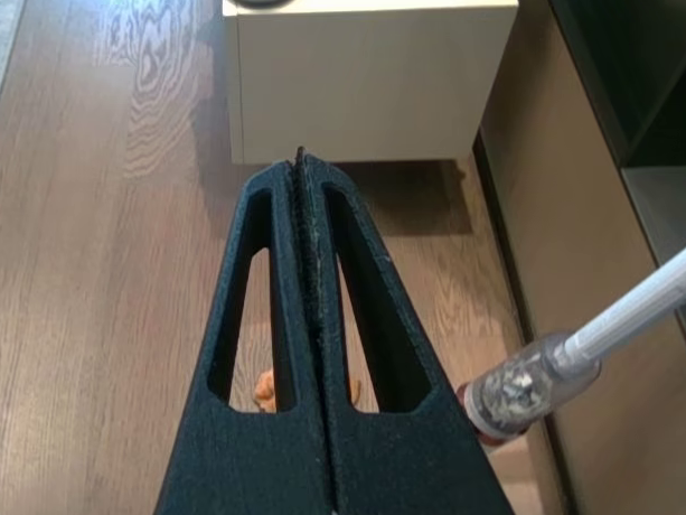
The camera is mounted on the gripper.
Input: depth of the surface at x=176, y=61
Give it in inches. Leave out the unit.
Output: 55.6
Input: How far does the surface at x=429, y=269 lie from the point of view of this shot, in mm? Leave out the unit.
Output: 1190
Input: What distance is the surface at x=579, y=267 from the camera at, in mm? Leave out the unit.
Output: 946
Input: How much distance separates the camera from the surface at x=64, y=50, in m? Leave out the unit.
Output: 1.402
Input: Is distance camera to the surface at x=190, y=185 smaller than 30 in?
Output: nope
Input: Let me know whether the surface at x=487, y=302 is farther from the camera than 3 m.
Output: nope
